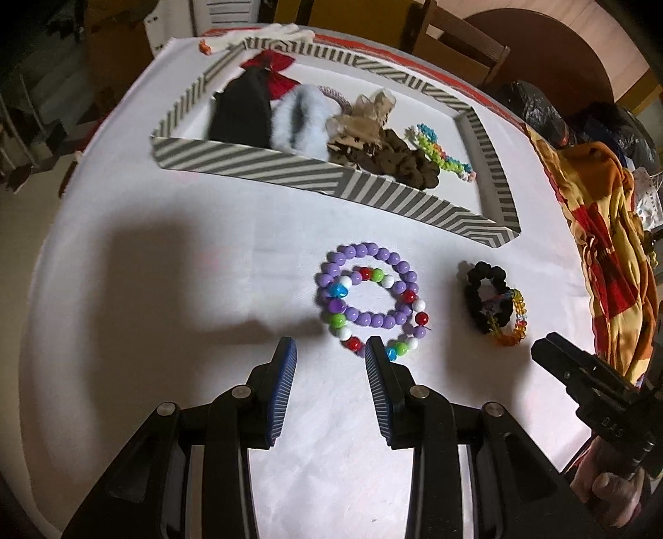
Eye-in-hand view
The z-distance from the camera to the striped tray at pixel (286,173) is 16.7 cm.
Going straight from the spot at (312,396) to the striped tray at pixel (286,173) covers 14.9 cm.
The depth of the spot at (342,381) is 15.1 cm.
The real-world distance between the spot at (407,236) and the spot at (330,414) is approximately 14.5 cm.
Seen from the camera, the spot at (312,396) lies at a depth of 14.3 cm.
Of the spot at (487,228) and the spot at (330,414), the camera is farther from the spot at (487,228).
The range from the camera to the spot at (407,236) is 19.8 cm.
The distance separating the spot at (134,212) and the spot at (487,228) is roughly 29.3 cm.
